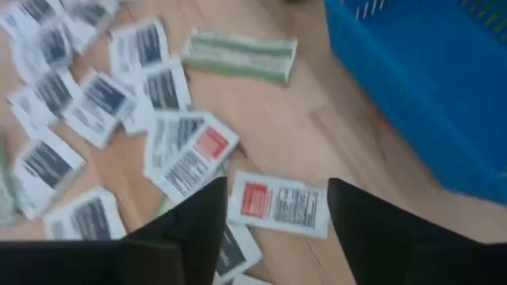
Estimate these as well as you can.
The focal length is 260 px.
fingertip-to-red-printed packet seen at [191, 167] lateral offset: 0.053 meters to the left
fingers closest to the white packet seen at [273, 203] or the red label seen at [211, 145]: the white packet
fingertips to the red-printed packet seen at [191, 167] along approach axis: 0.065 meters
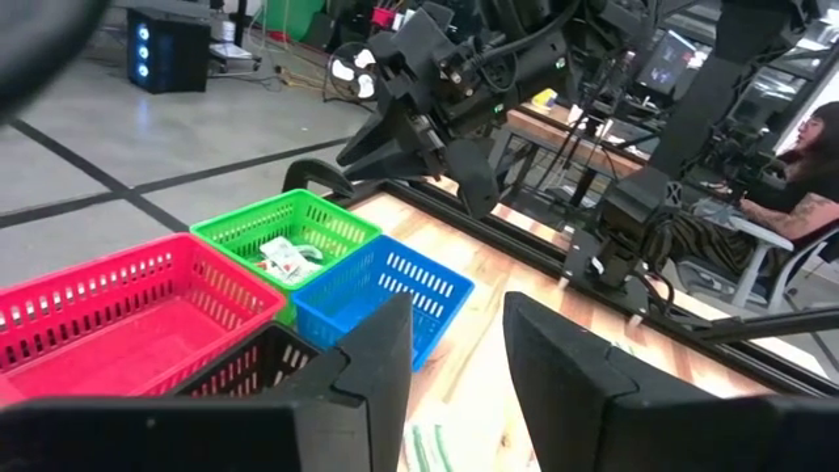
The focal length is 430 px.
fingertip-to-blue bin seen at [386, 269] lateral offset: 0.050 meters to the left
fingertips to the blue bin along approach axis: 0.319 meters
